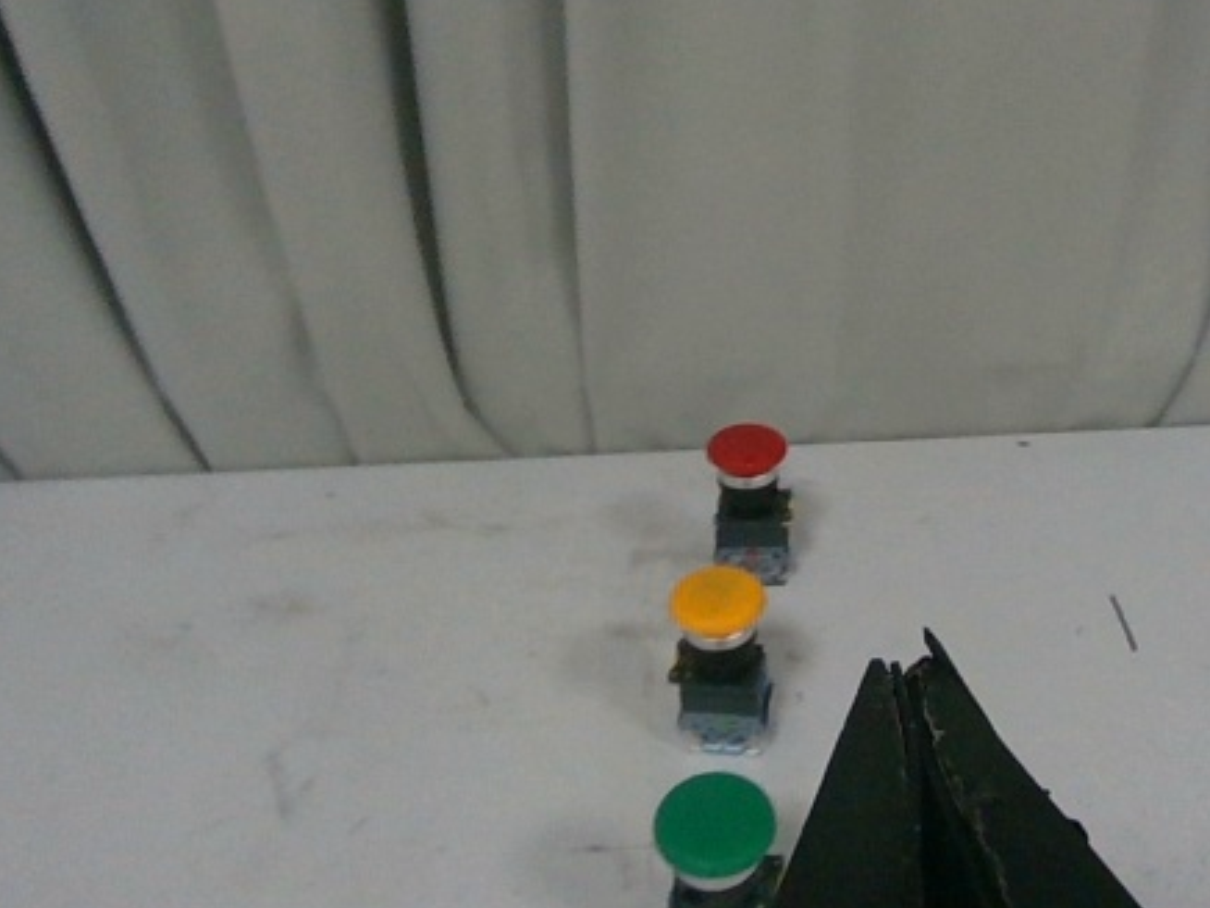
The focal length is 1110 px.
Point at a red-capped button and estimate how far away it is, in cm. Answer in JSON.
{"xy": [747, 448], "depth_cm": 51.7}
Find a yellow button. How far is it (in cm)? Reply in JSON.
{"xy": [717, 601], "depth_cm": 42.8}
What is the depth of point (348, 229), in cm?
52.7
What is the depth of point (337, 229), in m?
0.527
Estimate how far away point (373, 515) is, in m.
0.605
